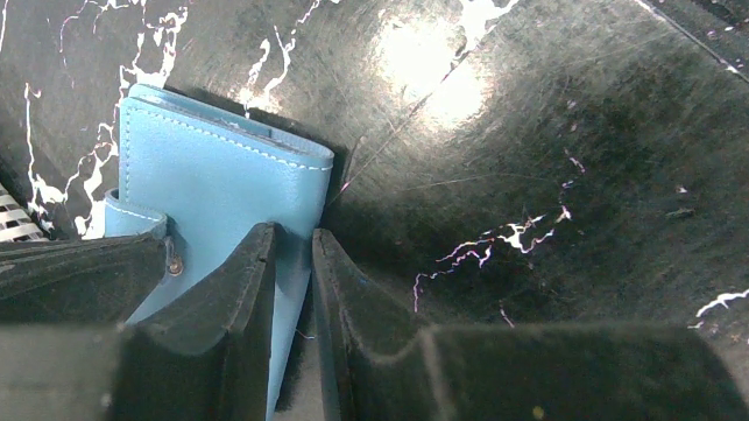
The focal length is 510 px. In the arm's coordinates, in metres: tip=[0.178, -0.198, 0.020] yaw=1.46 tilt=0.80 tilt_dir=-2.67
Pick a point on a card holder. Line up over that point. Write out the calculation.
Card holder: at (218, 173)
Where the gripper would land: (292, 237)
Offset right in the picture ~ -0.022 m
Offset up in the picture ~ 0.018 m
Picture right, in the arm's axes = (cos(yaw), sin(yaw)) = (cos(1.46), sin(1.46)) = (0.111, 0.994)
Picture up, in the arm's axes = (-sin(yaw), cos(yaw)) = (-0.994, 0.111)
Move = offset right * picture right + offset up * picture up = -0.022 * (0.111, 0.994) + 0.018 * (-0.994, 0.111) = (-0.020, -0.020) m
New position = tip + move = (0.178, -0.198) + (-0.020, -0.020) = (0.158, -0.218) m
Length of the move = sqrt((-0.020)**2 + (-0.020)**2) = 0.028 m
Lined up already (within 0.02 m)? 0.028 >= 0.02, so no
